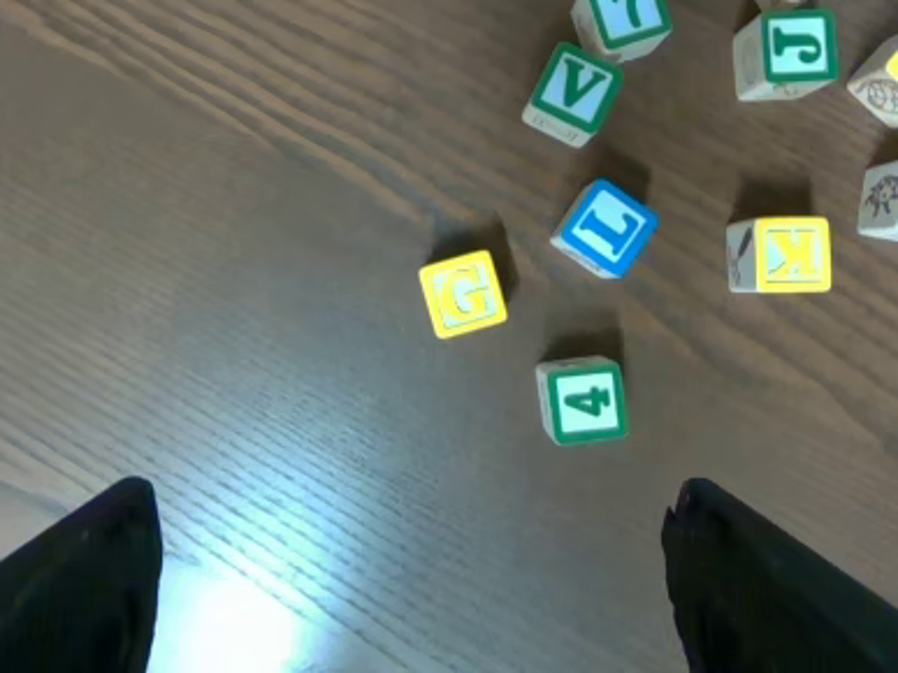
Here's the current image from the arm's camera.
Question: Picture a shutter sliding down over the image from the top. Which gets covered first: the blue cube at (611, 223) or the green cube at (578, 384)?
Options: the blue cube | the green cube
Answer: the blue cube

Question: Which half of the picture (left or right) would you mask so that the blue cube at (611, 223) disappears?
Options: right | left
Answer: right

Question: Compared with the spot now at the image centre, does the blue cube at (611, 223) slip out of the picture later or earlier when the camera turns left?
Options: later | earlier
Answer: earlier

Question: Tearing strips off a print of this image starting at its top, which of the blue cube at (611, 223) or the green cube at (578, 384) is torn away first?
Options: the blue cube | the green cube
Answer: the blue cube

